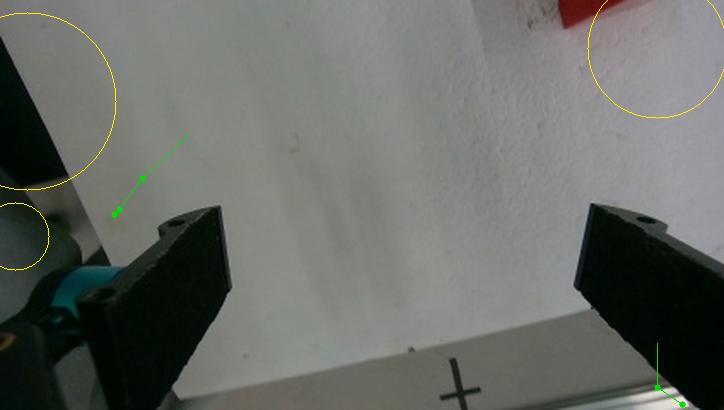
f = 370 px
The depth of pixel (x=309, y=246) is 16.3 cm.
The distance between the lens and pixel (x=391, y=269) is 16.4 cm.
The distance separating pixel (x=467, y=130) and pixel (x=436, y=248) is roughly 5.1 cm.
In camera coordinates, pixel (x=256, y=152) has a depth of 15.4 cm.
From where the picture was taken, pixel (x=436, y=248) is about 16.2 cm away.
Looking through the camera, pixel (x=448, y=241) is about 16.1 cm away.
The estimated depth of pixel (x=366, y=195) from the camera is 15.7 cm.
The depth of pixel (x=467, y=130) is 15.0 cm.
